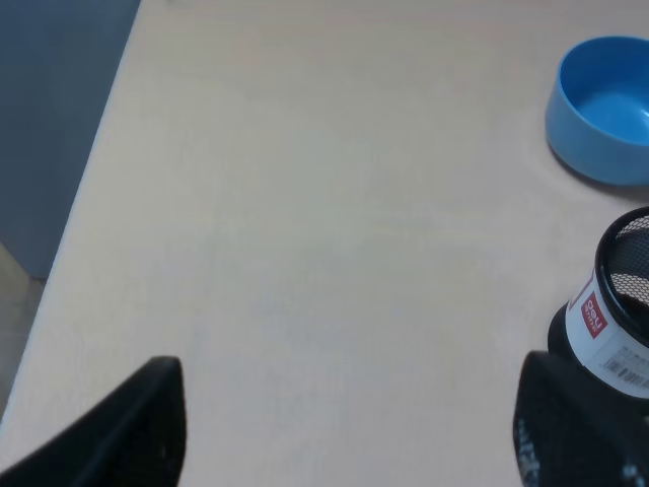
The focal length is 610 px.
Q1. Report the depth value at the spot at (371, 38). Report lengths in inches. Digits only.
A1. 21.1

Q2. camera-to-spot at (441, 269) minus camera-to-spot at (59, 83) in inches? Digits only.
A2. -12.6

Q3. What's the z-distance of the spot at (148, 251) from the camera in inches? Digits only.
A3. 16.6

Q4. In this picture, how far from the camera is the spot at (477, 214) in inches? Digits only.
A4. 17.0

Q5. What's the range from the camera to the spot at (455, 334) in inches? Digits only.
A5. 15.1

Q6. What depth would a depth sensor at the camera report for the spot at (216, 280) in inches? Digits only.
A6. 16.1

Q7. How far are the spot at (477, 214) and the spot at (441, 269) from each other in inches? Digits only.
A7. 2.1

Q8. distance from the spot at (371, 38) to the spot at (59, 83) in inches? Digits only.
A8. 15.8

